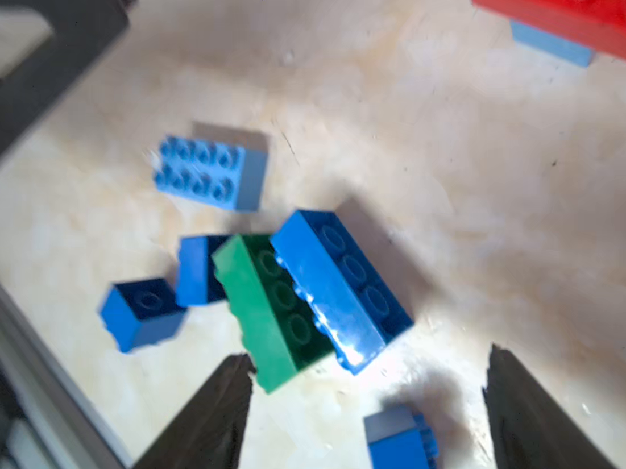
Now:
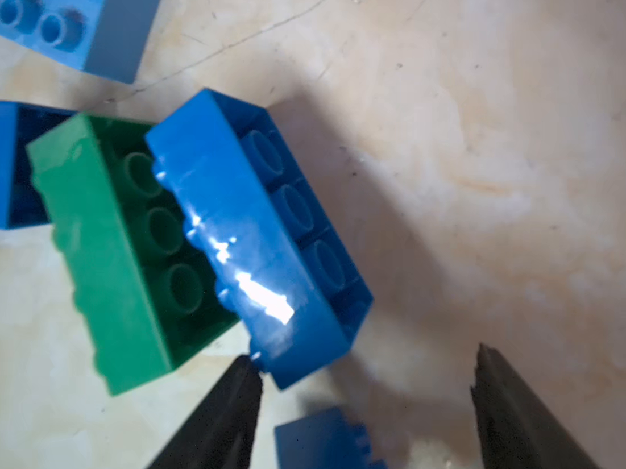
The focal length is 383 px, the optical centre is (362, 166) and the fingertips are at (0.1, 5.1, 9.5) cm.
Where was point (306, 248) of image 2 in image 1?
[362, 293]
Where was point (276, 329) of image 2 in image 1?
[353, 348]
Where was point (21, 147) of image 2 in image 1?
[209, 257]
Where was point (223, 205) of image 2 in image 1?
[311, 274]
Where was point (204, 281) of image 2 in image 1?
[309, 324]
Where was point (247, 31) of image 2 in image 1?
[317, 168]
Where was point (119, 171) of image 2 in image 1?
[258, 263]
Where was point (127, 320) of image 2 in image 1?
[271, 347]
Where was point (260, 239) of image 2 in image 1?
[334, 291]
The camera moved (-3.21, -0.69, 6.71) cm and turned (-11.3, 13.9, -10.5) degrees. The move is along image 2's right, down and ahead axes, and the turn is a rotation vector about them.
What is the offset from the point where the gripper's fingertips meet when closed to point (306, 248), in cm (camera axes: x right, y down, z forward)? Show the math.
In image 1: (362, 293)
Lens distortion: small
Without the rotation = (362, 293) rotated by (11.3, -13.9, 10.5) degrees = (253, 206)
Disparity in x = 253 − 306 = -53 px
Pixels from centre = 253 − 362 = -109 px
Depth = (focal length × move right − pixels from centre × move ahead) / disparity = (383 × (-3.21) − (-109) × 6.71) / (-53) = (-1229.43 − (-731.39)) / (-53) = -498.04 / (-53) = 9.4 cm
Right of the camera = (x − centre x) × depth / focal length = (306 − 362) × 9.4 / 383 = -1.4 cm
Down from the camera = (y − centre y) × depth / focal length = (248 − 166) × 9.4 / 383 = 2.0 cm
From the fingertips = (right, down, depth) − fingertips = (-1.4, 2.0, 9.4) − (0.1, 5.1, 9.5) = (-1.5, -3.1, -0.1) cm
Is that point where the fingertips would close? no
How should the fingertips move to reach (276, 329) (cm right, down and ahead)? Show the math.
In image 1: (353, 348)
Lens distortion: small, but non-square pixels can throw off triangulation
Estimated depth ≈ 8.4 cm
Right of the camera ≈ -1.9 cm
Down from the camera ≈ 3.4 cm
From the fingertips = (right, down, depth) − fingertips = (-1.9, 3.4, 8.4) − (0.1, 5.1, 9.5) = (-2.0, -1.7, -1.1) cm
Is that point where the fingertips would close? no
